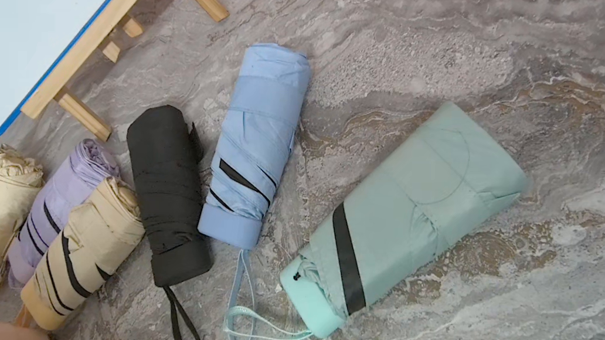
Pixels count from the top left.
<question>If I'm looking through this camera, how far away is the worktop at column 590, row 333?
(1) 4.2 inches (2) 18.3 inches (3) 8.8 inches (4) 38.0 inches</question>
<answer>(3)</answer>
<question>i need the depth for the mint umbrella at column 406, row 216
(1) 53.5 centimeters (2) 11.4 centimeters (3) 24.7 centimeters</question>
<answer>(3)</answer>
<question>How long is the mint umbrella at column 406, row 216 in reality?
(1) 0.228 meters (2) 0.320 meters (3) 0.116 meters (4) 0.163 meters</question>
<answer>(4)</answer>
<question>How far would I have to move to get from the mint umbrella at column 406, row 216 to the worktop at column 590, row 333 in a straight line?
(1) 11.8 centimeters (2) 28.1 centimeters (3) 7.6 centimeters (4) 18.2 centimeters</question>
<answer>(1)</answer>
